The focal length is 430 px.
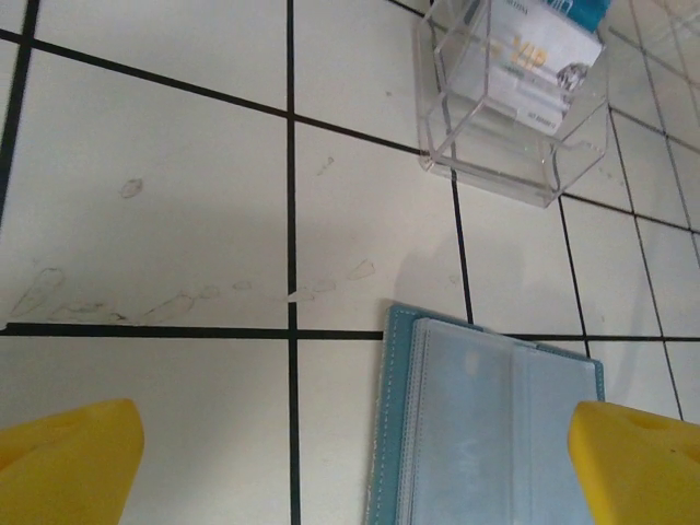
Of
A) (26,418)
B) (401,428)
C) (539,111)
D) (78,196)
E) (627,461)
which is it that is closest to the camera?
(627,461)

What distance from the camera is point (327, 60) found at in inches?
8.62

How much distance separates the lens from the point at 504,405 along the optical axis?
20.9cm

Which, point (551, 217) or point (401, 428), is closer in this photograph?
point (401, 428)

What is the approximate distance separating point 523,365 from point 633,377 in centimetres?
12.3

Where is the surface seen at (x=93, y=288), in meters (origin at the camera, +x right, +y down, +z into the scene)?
(-0.084, 0.008, 0.141)

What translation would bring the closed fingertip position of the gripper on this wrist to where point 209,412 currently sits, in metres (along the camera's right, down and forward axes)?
(-0.050, 0.017, 0.056)

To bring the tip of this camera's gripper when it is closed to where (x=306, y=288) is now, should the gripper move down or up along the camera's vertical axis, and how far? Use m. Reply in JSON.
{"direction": "up", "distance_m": 0.025}

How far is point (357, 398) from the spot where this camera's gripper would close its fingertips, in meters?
0.089

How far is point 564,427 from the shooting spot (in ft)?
0.748

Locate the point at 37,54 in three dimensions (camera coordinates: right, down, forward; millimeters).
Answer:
(-109, -74, 151)

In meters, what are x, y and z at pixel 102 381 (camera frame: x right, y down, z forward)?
(-0.078, 0.037, 0.136)

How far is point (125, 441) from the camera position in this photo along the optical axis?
88 millimetres

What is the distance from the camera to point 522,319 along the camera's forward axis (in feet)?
0.803

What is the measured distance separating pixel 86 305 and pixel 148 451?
0.051 m

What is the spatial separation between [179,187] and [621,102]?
40.4cm

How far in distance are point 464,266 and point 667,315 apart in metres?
0.215

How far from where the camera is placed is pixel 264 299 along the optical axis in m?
0.171

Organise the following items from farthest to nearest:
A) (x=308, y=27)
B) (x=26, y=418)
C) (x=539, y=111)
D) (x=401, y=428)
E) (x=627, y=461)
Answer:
1. (x=539, y=111)
2. (x=308, y=27)
3. (x=401, y=428)
4. (x=26, y=418)
5. (x=627, y=461)

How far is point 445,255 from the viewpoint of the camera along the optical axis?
0.227m

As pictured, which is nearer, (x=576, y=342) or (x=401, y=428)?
(x=401, y=428)

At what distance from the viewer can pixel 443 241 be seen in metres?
0.229

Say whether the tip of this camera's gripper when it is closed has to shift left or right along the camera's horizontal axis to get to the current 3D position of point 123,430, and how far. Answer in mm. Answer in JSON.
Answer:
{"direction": "left", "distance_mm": 47}

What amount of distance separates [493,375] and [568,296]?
9.9 cm

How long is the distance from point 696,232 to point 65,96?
49.8 centimetres

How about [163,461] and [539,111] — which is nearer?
[163,461]

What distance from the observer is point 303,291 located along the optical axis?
0.180 meters
